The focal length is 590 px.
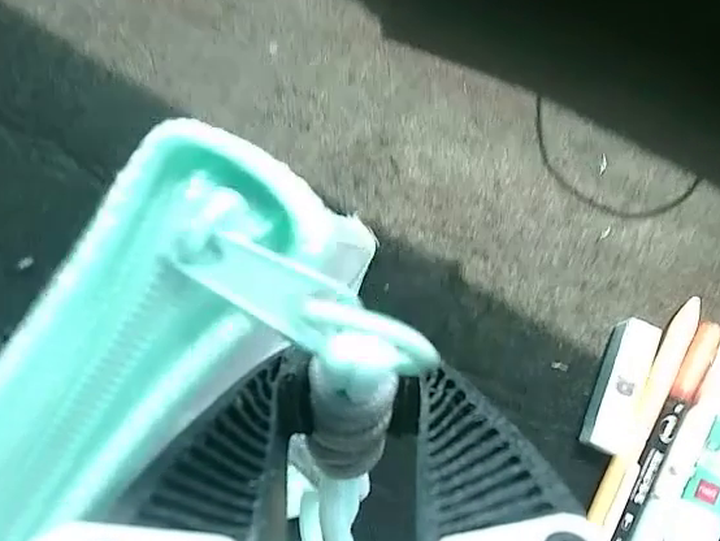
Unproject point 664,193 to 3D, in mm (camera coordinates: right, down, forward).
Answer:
(143, -36, 276)

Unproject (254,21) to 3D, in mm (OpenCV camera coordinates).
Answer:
(-51, -121, 288)

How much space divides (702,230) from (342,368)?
0.753 ft

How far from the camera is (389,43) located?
11.23 inches

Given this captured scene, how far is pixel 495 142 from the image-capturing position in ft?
0.913

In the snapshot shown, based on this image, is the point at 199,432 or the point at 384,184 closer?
the point at 199,432

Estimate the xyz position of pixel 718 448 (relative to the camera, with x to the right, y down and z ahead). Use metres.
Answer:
(0.155, 0.077, 0.254)

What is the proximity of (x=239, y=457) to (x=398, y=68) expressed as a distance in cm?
22.9

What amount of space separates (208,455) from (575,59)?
0.869 ft

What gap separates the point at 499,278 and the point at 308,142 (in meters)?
0.110

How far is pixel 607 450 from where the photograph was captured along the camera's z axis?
0.840 ft

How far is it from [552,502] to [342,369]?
1.78 inches

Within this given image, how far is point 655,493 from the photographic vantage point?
0.826ft

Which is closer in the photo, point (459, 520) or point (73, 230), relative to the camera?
point (459, 520)

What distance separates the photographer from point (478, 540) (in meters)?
0.078

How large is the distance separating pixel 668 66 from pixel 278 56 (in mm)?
190

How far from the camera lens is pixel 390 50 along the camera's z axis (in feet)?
0.934

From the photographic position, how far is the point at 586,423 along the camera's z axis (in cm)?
25.8

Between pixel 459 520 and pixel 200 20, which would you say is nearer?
pixel 459 520

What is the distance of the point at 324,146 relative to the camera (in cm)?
28.1

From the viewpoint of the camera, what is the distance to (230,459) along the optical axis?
9.6cm
